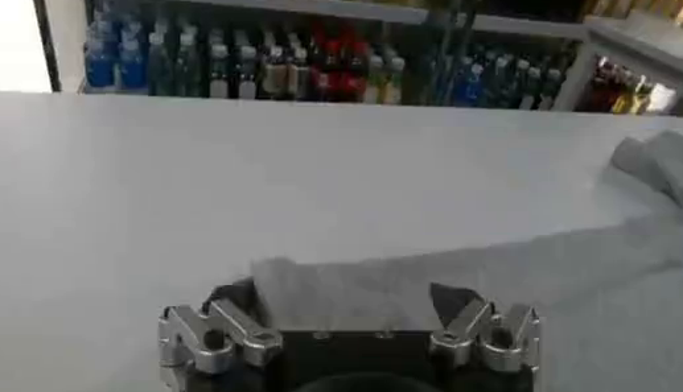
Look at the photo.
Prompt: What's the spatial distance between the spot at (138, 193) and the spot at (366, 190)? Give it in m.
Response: 0.157

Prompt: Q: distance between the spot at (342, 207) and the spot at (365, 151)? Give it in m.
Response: 0.084

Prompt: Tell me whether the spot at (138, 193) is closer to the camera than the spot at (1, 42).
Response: Yes.

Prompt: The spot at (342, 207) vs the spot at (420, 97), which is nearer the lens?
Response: spot at (342, 207)

